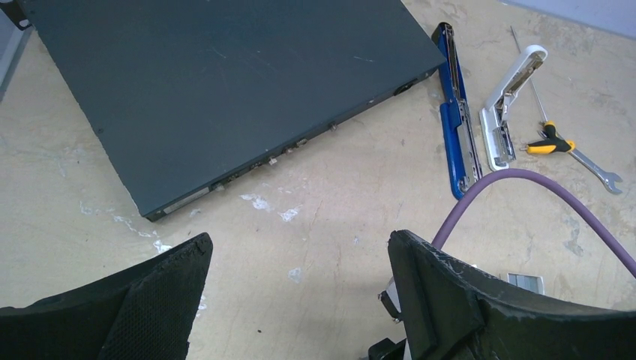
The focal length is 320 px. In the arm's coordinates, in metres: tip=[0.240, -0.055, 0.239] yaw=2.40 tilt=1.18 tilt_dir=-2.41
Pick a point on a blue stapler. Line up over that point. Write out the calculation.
Blue stapler: pixel (458, 127)
Where the gripper would land: (266, 271)
Error right in the picture ≈ 0.257 m
Error up in the picture ≈ 0.202 m
Picture right, in the arm's axes = (cos(yaw), sin(yaw)) = (cos(2.40), sin(2.40)) = (-0.737, 0.675)
Picture up, in the arm's axes = (-sin(yaw), cos(yaw)) = (-0.675, -0.737)
Move = error right * picture right + error up * picture up = 0.257 * (-0.737, 0.675) + 0.202 * (-0.675, -0.737) = (-0.326, 0.025) m
New position = tip + move = (0.240, -0.055) + (-0.326, 0.025) = (-0.086, -0.030) m
Length of the move = sqrt((-0.326)^2 + 0.025^2) = 0.327 m
Lined up before the move (within 0.02 m)? 0.327 >= 0.02, so no
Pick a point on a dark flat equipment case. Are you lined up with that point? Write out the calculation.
Dark flat equipment case: pixel (225, 82)
Where the gripper would land: (266, 271)
Error right in the picture ≈ -0.063 m
Error up in the picture ≈ 0.204 m
Picture right, in the arm's axes = (cos(yaw), sin(yaw)) = (cos(2.40), sin(2.40)) = (-0.737, 0.675)
Picture up, in the arm's axes = (-sin(yaw), cos(yaw)) = (-0.675, -0.737)
Move = error right * picture right + error up * picture up = -0.063 * (-0.737, 0.675) + 0.204 * (-0.675, -0.737) = (-0.091, -0.193) m
New position = tip + move = (0.240, -0.055) + (-0.091, -0.193) = (0.149, -0.248) m
Length of the move = sqrt((-0.091)^2 + (-0.193)^2) = 0.213 m
Lined up (within 0.02 m)? 0.213 >= 0.02, so no
